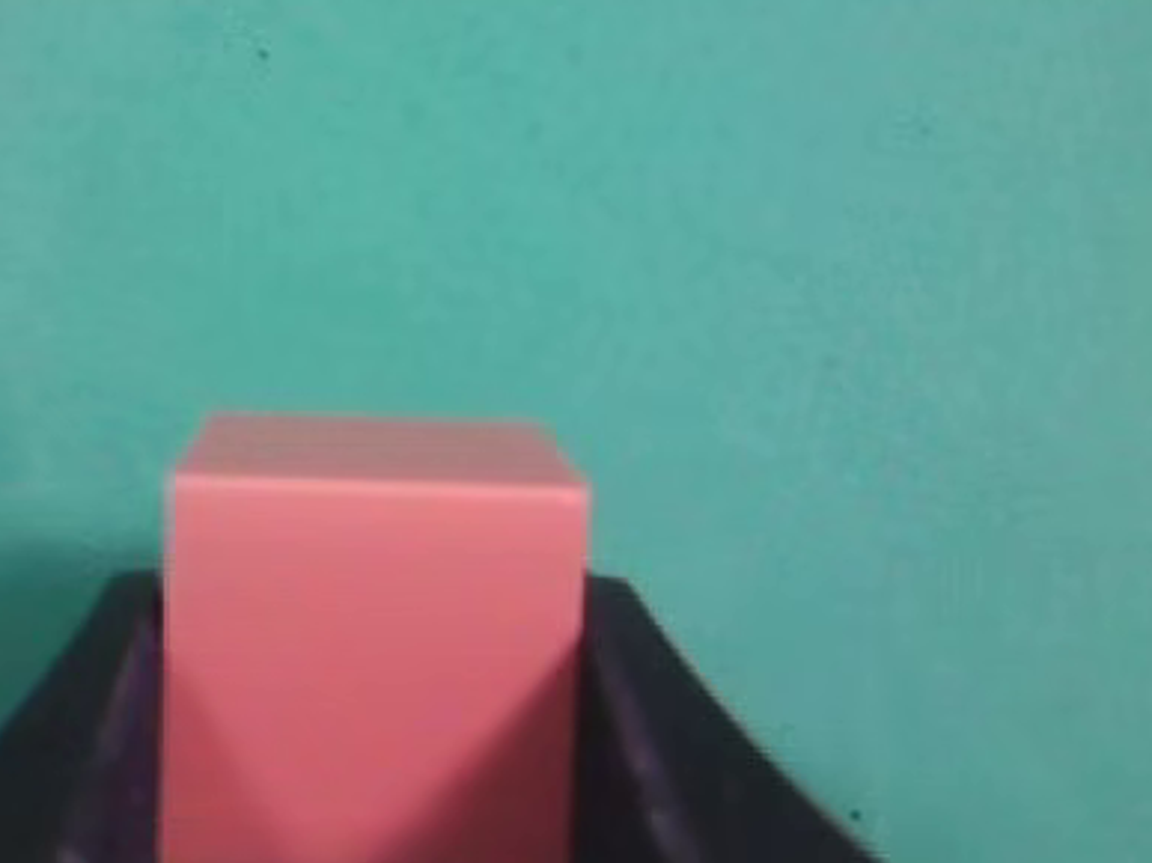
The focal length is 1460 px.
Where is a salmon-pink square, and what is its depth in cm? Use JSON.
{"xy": [376, 575], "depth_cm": 11.0}
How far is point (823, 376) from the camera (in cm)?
18.3
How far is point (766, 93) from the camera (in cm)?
18.6
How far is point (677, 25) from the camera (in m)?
0.19
